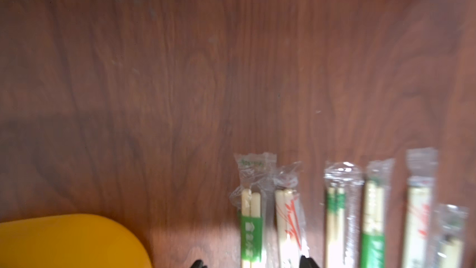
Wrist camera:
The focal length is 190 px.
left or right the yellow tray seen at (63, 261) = Left.
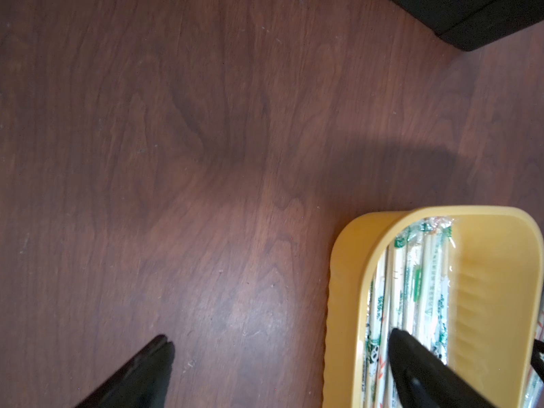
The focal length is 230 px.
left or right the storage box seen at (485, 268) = Right.
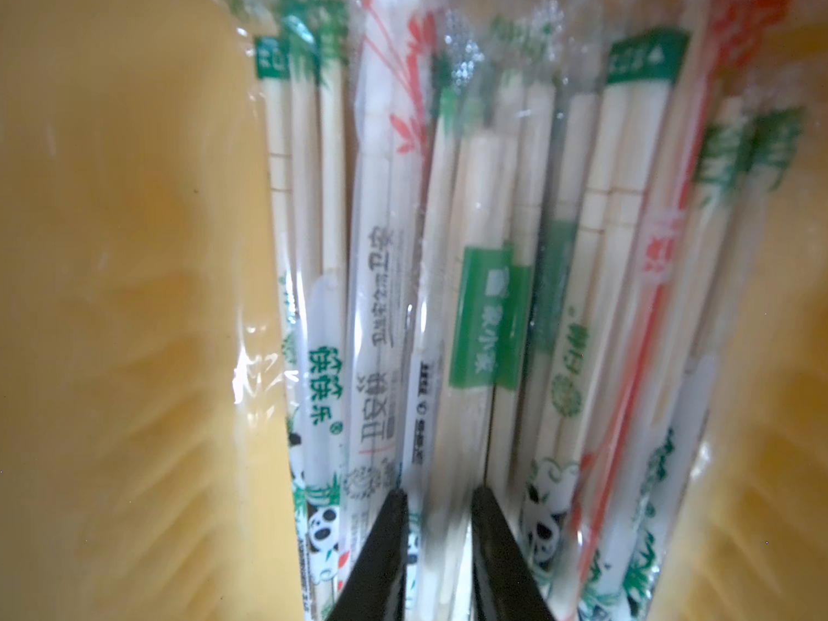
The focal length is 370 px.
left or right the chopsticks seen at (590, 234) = Right.
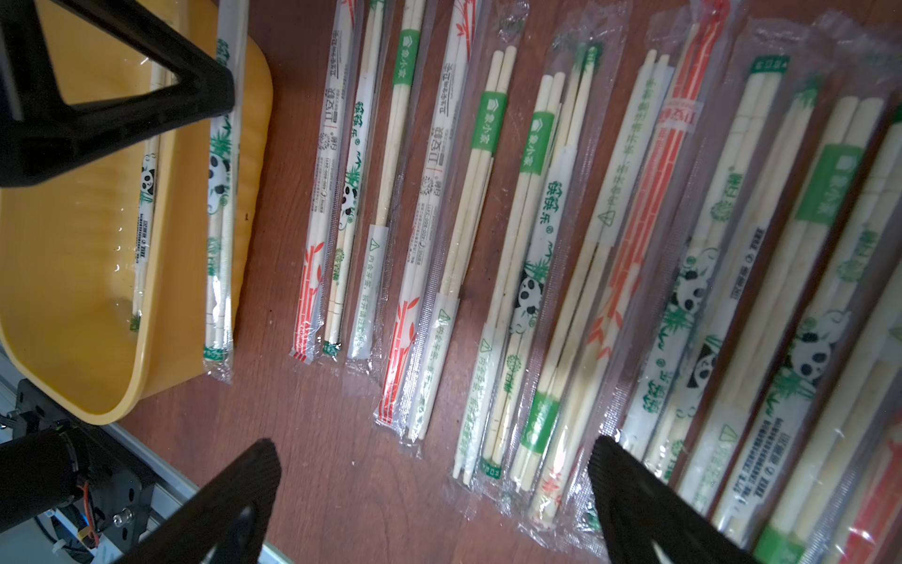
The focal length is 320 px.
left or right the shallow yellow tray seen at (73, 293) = Left.
